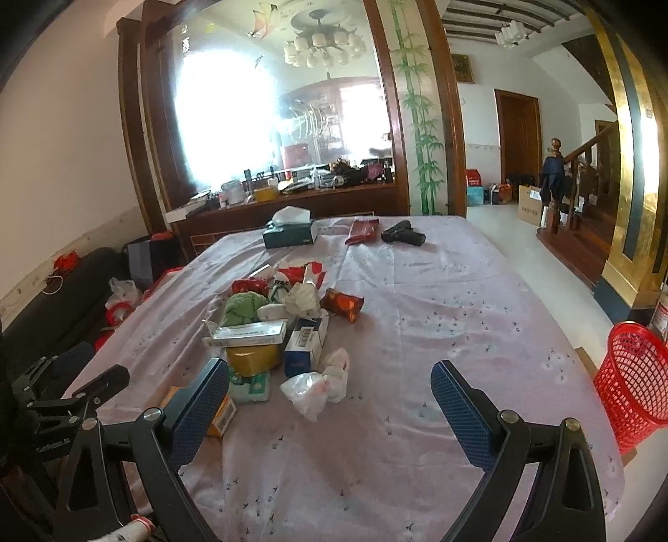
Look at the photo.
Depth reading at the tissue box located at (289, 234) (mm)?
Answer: about 707 mm
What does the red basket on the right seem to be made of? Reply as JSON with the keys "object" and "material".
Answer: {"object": "red basket", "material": "plastic"}
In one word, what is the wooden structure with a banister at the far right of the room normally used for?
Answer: Climbing
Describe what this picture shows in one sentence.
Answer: A two-fingered black gripper is held over a pale, patterned cloth with a pile of small boxes, packets and bags on it, in a room with a large wood-framed mirror.
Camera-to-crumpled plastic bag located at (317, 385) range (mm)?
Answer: about 244 mm
